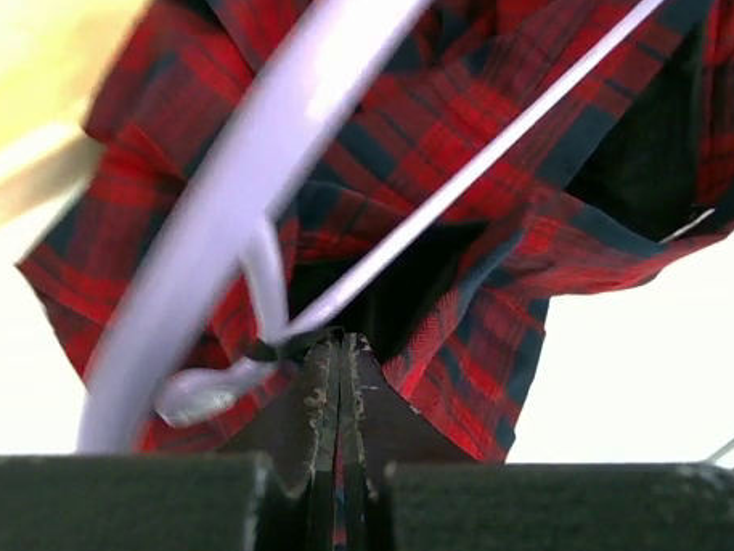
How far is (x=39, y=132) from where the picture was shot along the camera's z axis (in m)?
0.341

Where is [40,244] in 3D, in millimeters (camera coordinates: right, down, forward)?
(-171, -16, 323)

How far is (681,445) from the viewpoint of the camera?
0.400 m

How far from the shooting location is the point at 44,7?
389mm

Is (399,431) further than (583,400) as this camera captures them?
No

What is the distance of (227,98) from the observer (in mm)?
315

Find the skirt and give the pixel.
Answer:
(599, 203)

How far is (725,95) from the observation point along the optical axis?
30.5 centimetres

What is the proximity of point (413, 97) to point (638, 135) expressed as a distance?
0.115 meters

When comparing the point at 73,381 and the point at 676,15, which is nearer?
the point at 676,15

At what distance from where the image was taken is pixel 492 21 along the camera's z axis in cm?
38.7

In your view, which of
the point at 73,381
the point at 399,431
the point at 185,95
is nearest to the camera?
the point at 399,431

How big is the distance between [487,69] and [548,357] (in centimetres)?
18.3

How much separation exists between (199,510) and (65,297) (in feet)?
1.083

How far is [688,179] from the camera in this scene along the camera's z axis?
0.310 m

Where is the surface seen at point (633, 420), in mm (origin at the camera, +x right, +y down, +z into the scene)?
(167, 91, 399)

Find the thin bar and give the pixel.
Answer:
(524, 122)

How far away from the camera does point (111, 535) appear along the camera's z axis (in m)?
0.031

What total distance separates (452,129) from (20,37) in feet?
0.926
